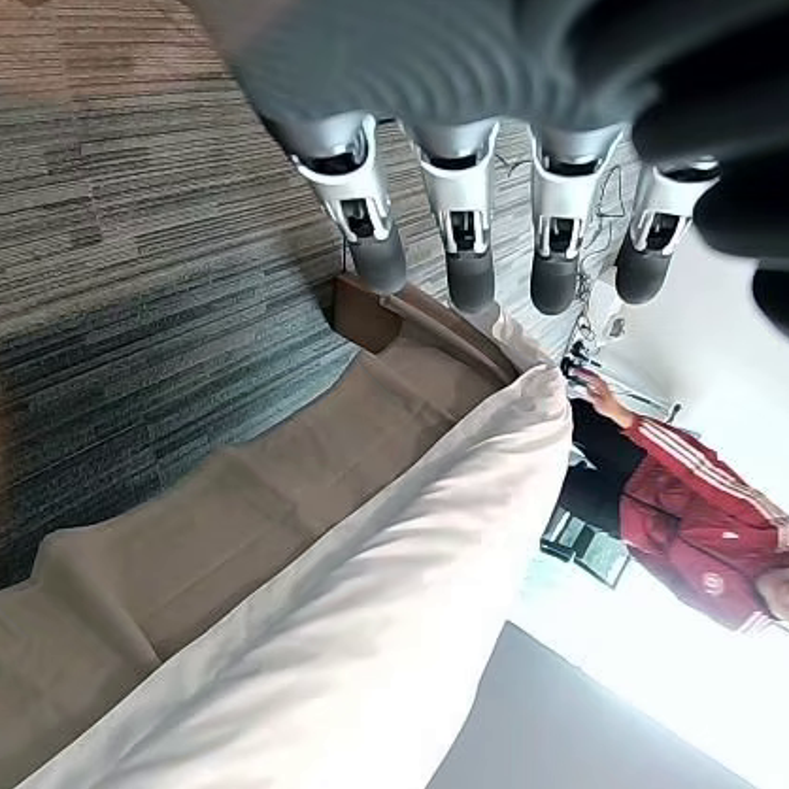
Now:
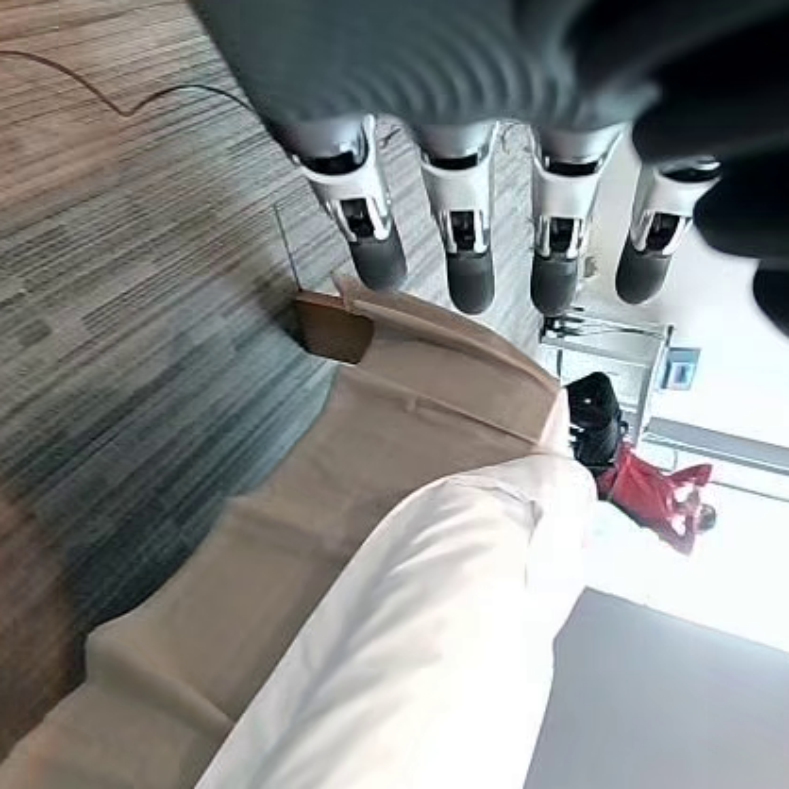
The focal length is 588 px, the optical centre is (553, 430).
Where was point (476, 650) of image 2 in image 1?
[413, 657]
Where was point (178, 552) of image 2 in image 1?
[148, 482]
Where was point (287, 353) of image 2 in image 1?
[313, 325]
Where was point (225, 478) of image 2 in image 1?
[216, 425]
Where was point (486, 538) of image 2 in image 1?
[453, 552]
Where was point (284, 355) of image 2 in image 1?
[309, 326]
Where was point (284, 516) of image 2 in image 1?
[267, 475]
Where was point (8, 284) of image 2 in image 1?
[78, 185]
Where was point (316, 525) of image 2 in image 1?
[295, 493]
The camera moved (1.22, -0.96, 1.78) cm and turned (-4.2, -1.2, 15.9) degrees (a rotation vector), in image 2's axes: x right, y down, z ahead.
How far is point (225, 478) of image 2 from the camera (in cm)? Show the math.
Same point in image 1: (216, 425)
Lens distortion: small
Without the rotation = (216, 425) rotated by (4.2, 1.2, -15.9) degrees = (238, 472)
Disparity in x = 238 - 225 = 13 px
Pixels from centre = 238 - 553 = -315 px
Depth = (focal length * move right - pixels from centre * move ahead) / disparity = (588 * 1.22 - (-315) * 1.78) / 13 = (717.36 - (-560.7)) / 13 = 1278.06 / 13 = 98.3 cm
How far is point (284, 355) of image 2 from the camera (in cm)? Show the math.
Same point in image 1: (309, 326)
Lens distortion: small
Without the rotation = (309, 326) rotated by (4.2, 1.2, -15.9) degrees = (295, 352)
Disparity in x = 295 - 284 = 11 px
Pixels from centre = 295 - 553 = -258 px
Depth = (focal length * move right - pixels from centre * move ahead) / disparity = (588 * 1.22 - (-258) * 1.78) / 11 = (717.36 - (-459.24)) / 11 = 1176.6 / 11 = 107.0 cm
